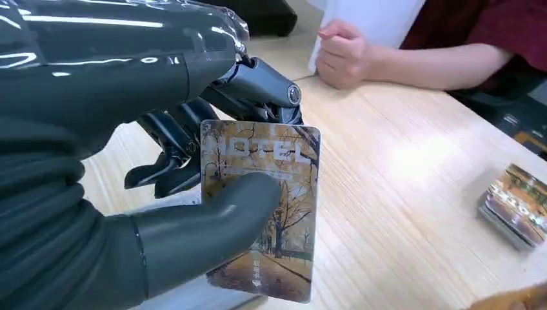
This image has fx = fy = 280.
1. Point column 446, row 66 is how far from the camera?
Close to 0.432 metres.
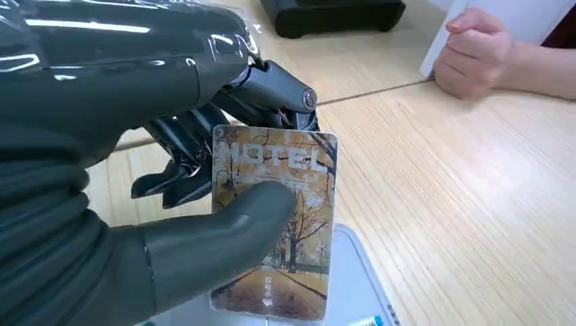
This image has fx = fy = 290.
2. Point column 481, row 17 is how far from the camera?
Close to 0.285 metres.
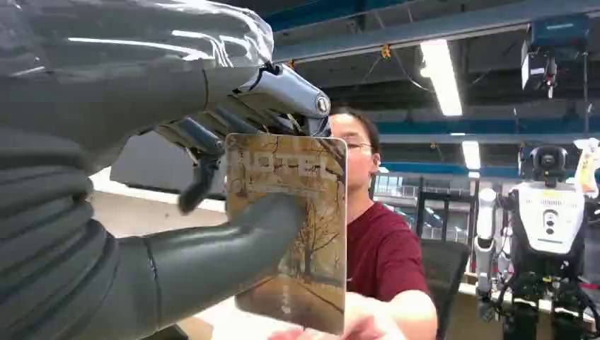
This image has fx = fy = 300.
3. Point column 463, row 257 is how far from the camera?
Close to 0.759 metres.
